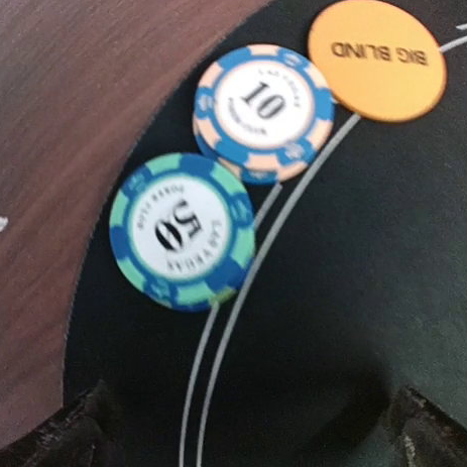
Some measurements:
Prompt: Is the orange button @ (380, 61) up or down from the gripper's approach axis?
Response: up

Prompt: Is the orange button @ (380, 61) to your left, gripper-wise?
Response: No

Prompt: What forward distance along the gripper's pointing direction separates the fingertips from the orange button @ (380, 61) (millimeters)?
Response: 49

